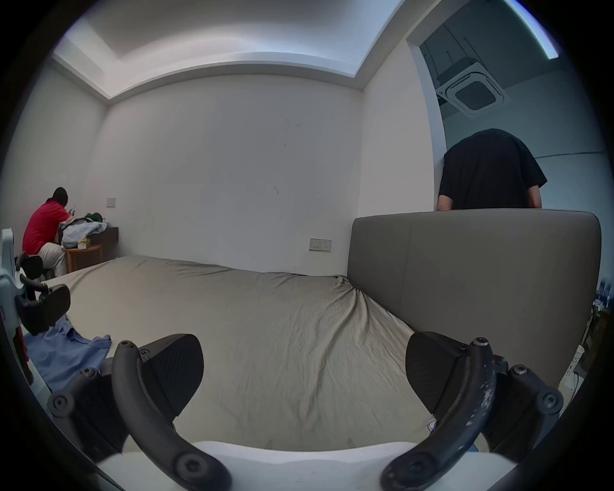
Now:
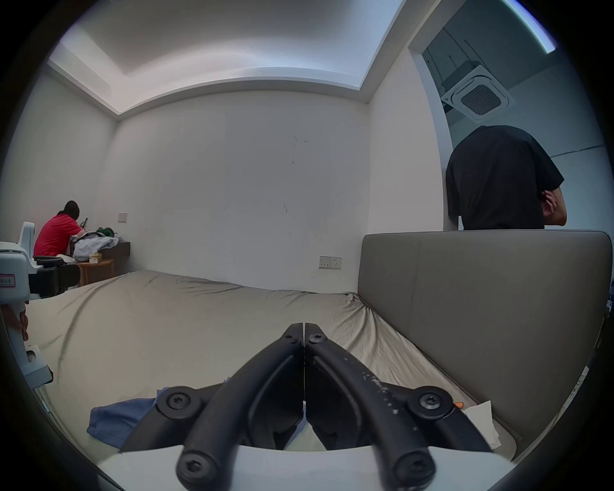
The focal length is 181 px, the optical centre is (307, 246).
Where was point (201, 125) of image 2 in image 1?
[193, 107]
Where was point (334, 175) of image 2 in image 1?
[325, 159]
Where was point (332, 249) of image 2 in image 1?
[322, 232]
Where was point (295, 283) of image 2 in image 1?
[284, 265]
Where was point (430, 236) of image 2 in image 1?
[422, 216]
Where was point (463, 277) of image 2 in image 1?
[454, 254]
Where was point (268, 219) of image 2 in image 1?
[258, 200]
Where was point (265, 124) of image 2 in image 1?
[258, 107]
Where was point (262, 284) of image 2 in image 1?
[252, 267]
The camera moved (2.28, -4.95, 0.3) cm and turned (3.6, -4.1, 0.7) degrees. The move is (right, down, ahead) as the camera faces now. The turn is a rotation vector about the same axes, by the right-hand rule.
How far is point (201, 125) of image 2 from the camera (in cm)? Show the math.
Match in image 1: (193, 107)
Lens distortion: too large to triangulate
Estimated depth ≈ 130.7 cm
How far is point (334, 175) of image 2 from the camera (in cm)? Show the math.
Match in image 1: (325, 159)
Lens distortion: too large to triangulate
Estimated depth ≈ 142.8 cm
